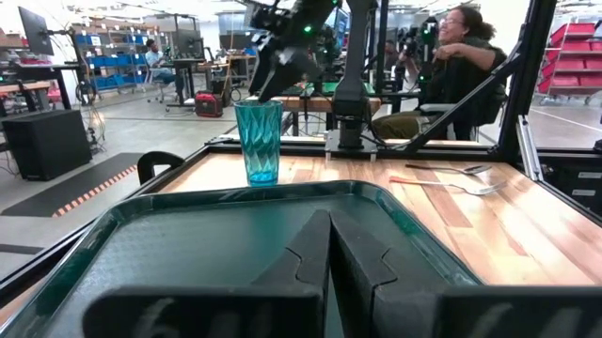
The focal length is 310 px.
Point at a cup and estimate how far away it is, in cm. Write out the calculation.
Pixel: (258, 115)
Edge pixels: (241, 143), (279, 143)
Size in the image = 279 - 241 = 38 px
Actual size ≈ 6.8 cm
Distance = focal length * actual size / size in the image = 310 * 6.8 / 38 = 55.5 cm
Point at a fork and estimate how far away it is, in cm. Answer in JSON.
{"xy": [490, 189], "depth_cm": 54.6}
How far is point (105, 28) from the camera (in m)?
4.618
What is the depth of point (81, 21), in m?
4.271
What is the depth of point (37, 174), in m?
2.495
